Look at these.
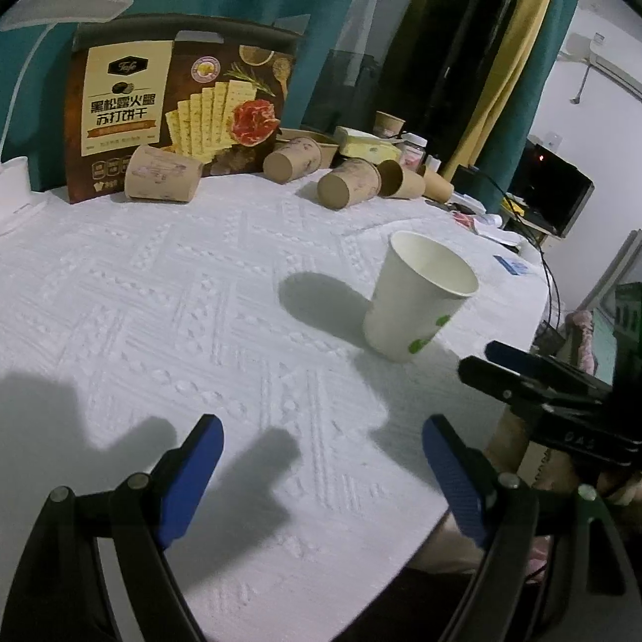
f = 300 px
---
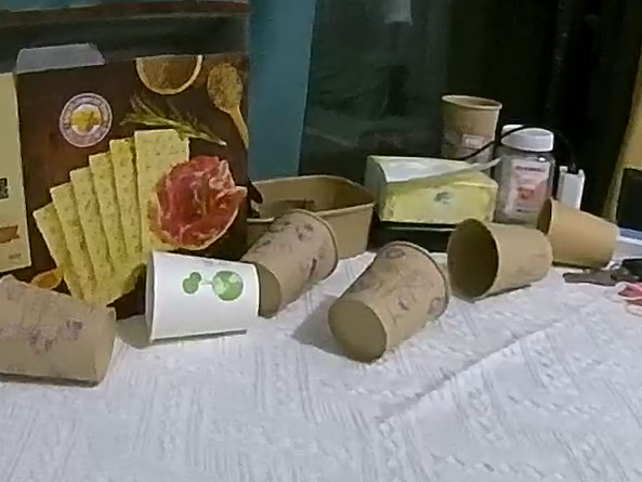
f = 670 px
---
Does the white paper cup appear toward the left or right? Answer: left
